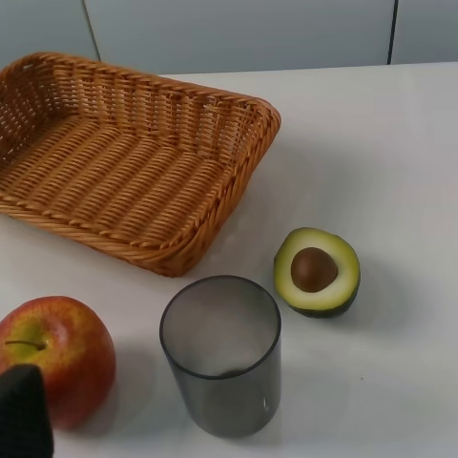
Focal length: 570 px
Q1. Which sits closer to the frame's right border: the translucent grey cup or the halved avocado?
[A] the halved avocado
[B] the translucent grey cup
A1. [A] the halved avocado

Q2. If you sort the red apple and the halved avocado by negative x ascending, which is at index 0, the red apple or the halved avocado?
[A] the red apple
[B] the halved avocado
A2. [B] the halved avocado

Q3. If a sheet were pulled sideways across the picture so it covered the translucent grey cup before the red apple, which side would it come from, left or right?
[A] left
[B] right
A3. [B] right

